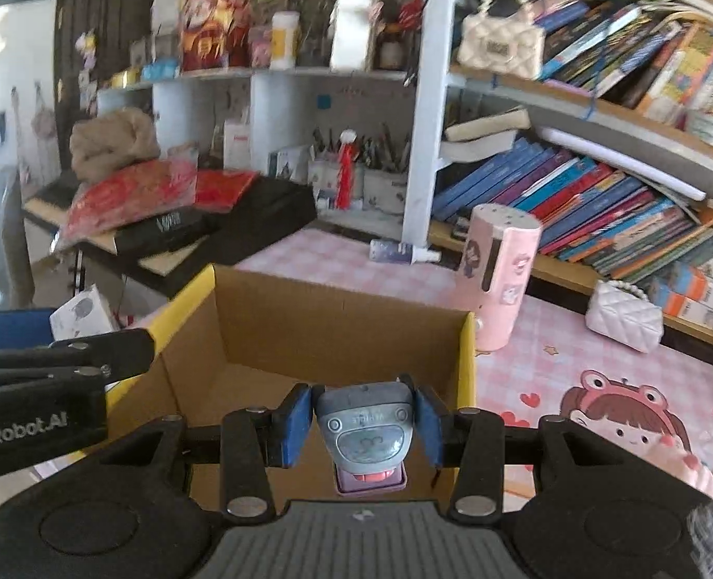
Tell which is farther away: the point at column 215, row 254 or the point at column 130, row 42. Probably the point at column 130, row 42.
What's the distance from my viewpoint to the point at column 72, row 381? I'd estimate 0.073 m.
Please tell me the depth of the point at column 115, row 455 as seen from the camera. About 0.069 m from the camera.
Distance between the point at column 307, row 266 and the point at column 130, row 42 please Approximately 1.428 m.
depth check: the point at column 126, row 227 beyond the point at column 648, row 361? Yes
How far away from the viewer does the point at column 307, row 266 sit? The camera is 0.609 m from the point at column 307, row 266.
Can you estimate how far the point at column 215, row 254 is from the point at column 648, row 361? 0.688 m or so.
